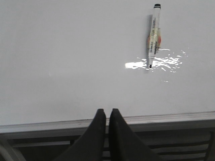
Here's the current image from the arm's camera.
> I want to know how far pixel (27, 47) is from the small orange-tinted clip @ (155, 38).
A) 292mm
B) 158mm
A)
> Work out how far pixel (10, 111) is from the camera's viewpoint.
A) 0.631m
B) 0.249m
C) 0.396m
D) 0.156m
C)
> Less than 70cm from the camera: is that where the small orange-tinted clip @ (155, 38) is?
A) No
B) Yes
B)
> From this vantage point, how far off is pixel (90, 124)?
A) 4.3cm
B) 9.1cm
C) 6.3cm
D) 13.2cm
B)
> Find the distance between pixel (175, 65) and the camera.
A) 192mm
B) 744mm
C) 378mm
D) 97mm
C)
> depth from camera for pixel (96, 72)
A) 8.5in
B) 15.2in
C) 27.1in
B)
